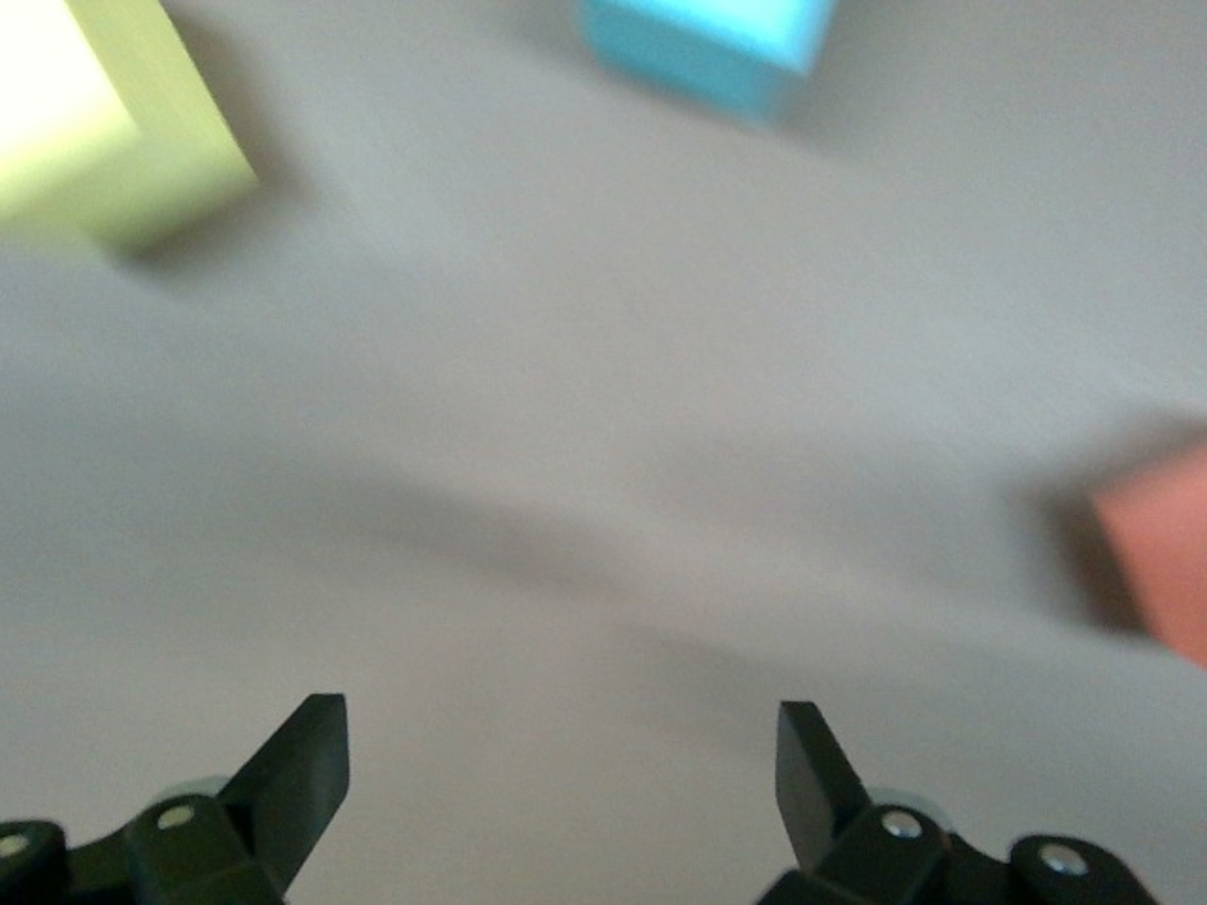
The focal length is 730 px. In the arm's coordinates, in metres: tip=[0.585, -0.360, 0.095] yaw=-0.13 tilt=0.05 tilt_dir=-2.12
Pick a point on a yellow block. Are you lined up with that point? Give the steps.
Yellow block: pixel (85, 114)
Going straight down, the gripper lands at: (587, 593)
Offset right in the image ~ -0.122 m
Offset up in the image ~ 0.149 m
Image right, in the arm's axes = (cos(yaw), sin(yaw)) = (cos(-0.13), sin(-0.13)) = (0.992, -0.130)
Image up, in the arm's axes = (-sin(yaw), cos(yaw)) = (0.130, 0.992)
Move = offset right * image right + offset up * image up = -0.122 * (0.992, -0.130) + 0.149 * (0.130, 0.992) = (-0.102, 0.164) m
New position = tip + move = (0.585, -0.360) + (-0.102, 0.164) = (0.483, -0.196) m
Distance to move = sqrt((-0.102)**2 + 0.164**2) = 0.193 m
Lined up (within 0.02 m)? 0.193 >= 0.02, so no
